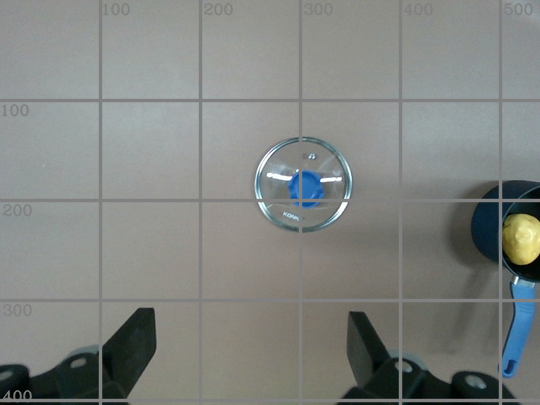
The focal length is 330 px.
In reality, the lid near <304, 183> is 17.3 centimetres wide.
